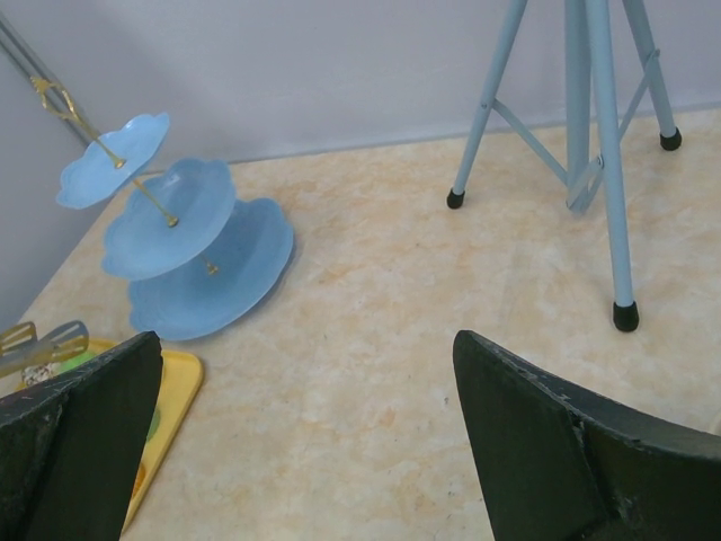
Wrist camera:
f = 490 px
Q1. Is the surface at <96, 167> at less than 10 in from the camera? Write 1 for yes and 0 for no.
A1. 0

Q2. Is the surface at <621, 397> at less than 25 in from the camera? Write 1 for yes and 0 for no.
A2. 1

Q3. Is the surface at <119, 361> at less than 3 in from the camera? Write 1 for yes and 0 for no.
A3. 0

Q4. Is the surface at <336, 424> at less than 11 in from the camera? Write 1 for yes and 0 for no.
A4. 0

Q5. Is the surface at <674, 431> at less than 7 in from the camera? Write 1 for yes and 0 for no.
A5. 1

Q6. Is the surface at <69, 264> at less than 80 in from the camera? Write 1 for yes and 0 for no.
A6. 1

